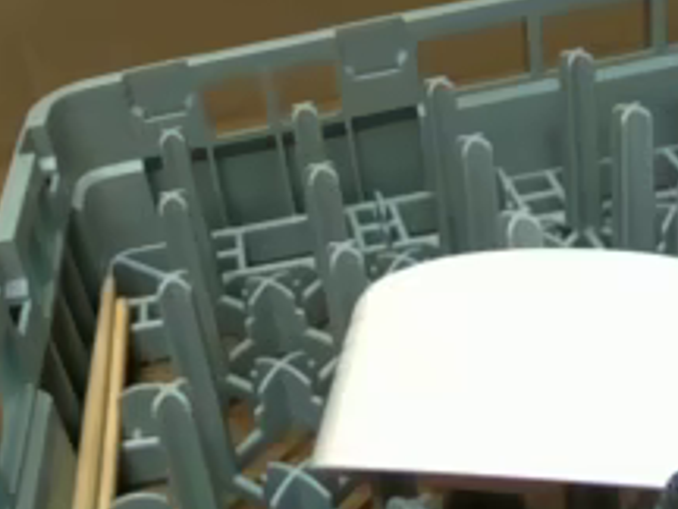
Q: whether the spot at x=525, y=347 is farther from the viewer than the spot at x=359, y=196
A: No.
Q: Tell me the distance between the camera and the spot at x=610, y=413.
A: Around 20.9 cm.
Q: How far is the spot at x=236, y=83 from where the picture was taken?
A: Around 45.4 cm.
Q: Depth of the spot at x=155, y=259 from the viewer?
A: Around 45.5 cm.
Q: What's the distance to the spot at x=76, y=227 from the camera position?
A: Around 42.5 cm.
Q: So how far away from us is the spot at x=431, y=61 in this picture?
A: Around 46.3 cm.
Q: How far from the spot at x=525, y=347 is the spot at x=236, y=83?
A: Around 26.4 cm.
